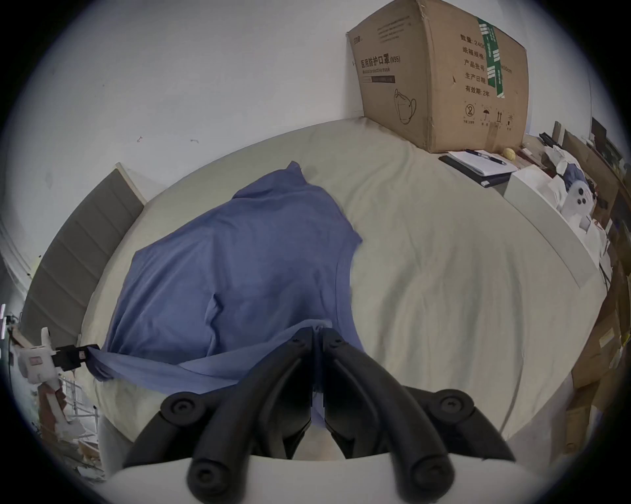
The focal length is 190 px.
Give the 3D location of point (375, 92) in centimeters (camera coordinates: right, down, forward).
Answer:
(25.6, -68.3, 57.7)

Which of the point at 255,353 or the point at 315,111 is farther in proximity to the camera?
the point at 315,111

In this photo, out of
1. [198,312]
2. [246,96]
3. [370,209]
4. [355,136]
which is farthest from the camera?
[246,96]

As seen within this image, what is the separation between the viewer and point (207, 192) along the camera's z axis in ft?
1.85

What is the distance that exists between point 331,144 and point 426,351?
62.3 cm

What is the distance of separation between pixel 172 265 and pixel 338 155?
1.682 feet

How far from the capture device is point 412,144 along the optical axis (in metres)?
0.47

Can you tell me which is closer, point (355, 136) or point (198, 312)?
point (198, 312)

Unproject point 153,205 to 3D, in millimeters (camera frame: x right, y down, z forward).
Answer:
(-897, -259, 763)

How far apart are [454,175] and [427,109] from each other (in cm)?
21.1

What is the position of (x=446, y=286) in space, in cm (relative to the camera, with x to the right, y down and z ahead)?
(16.5, 4.3, 19.5)

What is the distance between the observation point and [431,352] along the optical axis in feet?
0.51

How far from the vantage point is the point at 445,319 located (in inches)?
6.74

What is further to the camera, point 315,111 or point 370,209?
point 315,111

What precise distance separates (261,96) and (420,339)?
108.5 centimetres

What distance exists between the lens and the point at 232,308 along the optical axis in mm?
242

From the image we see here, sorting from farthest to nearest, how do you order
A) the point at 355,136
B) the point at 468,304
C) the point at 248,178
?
1. the point at 355,136
2. the point at 248,178
3. the point at 468,304

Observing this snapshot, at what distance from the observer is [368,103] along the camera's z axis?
0.70m

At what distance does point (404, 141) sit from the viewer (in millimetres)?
491

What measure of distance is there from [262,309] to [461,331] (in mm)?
248

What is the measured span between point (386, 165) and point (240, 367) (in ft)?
1.57

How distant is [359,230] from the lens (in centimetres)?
28.5

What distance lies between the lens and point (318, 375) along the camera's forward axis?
0.09 metres
